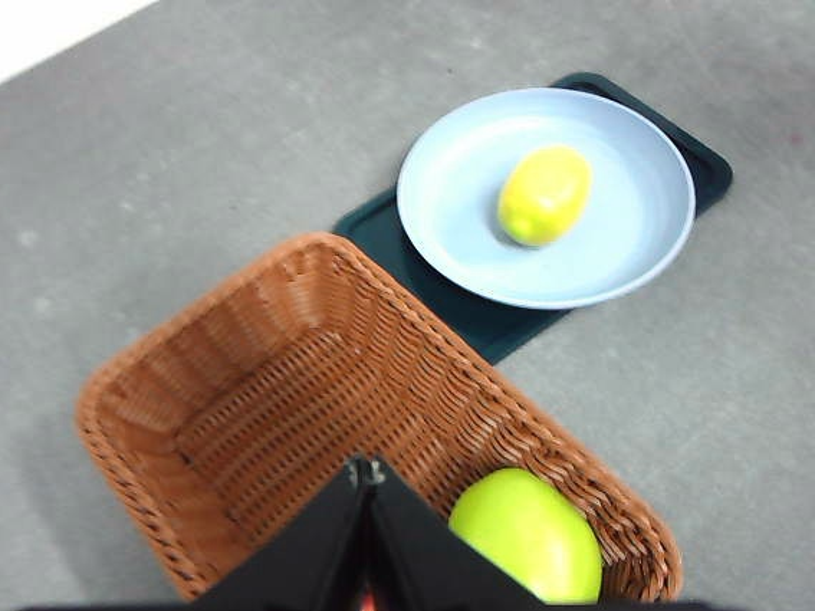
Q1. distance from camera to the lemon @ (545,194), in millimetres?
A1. Looks like 427 mm.

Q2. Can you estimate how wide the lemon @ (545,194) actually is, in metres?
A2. About 0.070 m.

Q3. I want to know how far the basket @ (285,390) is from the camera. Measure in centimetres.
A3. Somewhere near 42.7 cm.

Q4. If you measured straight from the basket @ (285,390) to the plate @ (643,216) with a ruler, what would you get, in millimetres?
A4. I get 279 mm.

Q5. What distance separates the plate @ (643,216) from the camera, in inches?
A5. That's 18.3 in.

